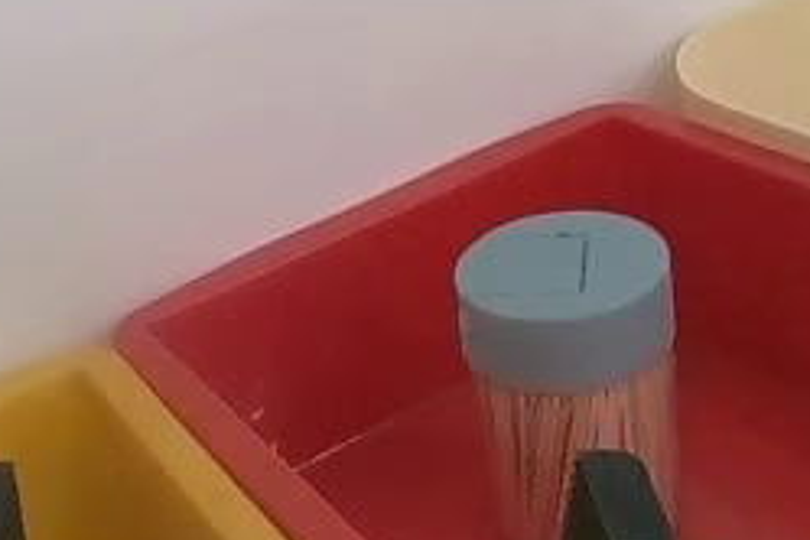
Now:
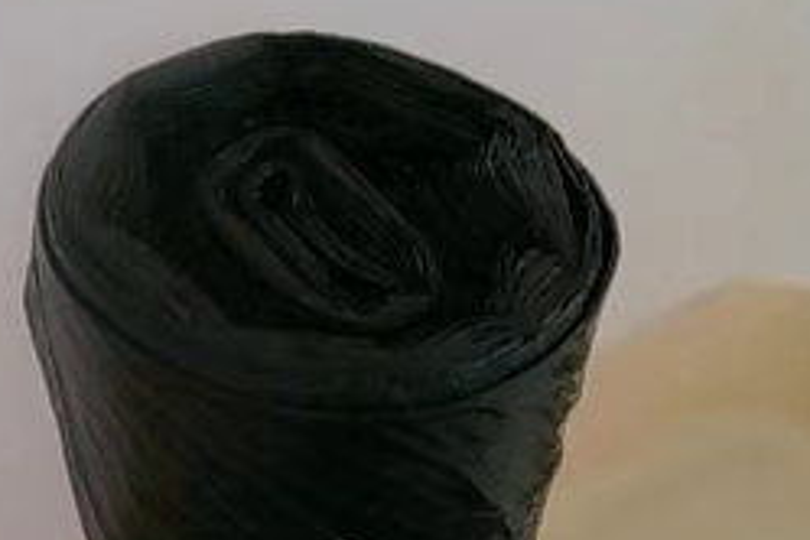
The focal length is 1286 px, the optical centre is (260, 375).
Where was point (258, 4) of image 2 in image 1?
out of view
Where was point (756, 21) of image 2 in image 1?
out of view
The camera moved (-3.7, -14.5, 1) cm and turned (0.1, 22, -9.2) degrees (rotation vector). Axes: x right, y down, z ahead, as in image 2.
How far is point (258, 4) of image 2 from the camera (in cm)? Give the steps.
In image 1: out of view, so can't triangulate
Estimated depth ≈ 31.0 cm
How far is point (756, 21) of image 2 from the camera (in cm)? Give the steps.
In image 1: out of view, so can't triangulate
Estimated depth ≈ 51.7 cm
